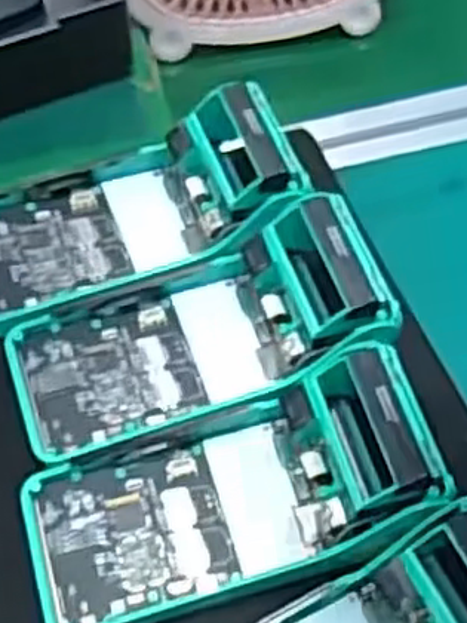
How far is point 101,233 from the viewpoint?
19.11 inches

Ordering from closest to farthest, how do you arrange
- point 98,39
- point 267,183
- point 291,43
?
point 267,183, point 98,39, point 291,43

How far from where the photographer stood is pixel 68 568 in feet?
1.31

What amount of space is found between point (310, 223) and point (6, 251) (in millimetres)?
155

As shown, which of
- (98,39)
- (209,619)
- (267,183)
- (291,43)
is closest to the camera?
(209,619)

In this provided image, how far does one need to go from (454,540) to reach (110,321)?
191 mm

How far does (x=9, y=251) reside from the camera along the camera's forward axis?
47.6cm

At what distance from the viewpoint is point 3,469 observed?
418 millimetres

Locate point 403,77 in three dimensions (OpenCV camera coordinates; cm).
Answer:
(11.0, -15.1, 60.2)

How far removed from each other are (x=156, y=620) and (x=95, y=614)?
0.03m

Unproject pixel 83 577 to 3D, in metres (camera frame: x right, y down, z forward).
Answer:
(-0.063, 0.112, 0.399)

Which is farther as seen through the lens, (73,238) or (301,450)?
(73,238)

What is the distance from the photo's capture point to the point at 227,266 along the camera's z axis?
46.4cm

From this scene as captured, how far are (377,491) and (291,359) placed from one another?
0.08 metres

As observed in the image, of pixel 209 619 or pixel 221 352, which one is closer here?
pixel 209 619

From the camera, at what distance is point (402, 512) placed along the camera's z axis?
38.7 centimetres

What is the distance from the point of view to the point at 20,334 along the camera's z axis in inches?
17.73

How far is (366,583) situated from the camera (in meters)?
0.39

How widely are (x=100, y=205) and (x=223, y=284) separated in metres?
0.08

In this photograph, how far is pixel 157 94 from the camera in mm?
548

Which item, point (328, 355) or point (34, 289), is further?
point (34, 289)

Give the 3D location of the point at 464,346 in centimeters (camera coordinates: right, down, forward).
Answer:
(12.9, 1.9, 52.1)

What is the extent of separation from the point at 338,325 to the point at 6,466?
16.1cm
